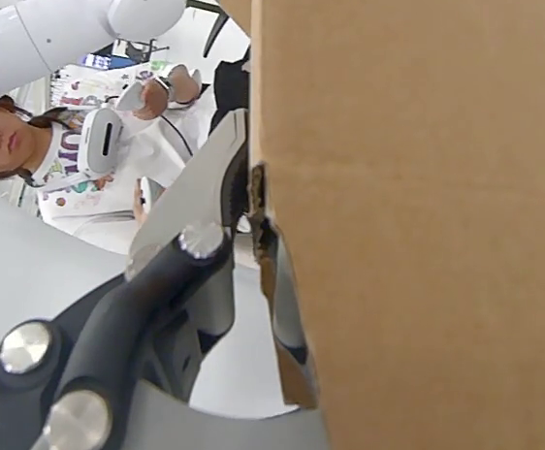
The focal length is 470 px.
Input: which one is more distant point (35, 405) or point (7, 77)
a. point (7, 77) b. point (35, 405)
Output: a
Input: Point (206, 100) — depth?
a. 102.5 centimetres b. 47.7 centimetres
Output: a
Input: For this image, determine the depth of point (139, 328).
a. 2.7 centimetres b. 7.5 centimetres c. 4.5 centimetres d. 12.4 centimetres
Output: b
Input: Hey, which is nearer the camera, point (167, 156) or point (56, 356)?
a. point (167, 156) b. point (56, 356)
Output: b
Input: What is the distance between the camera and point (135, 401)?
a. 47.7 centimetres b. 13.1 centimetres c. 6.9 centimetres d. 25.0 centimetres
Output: c
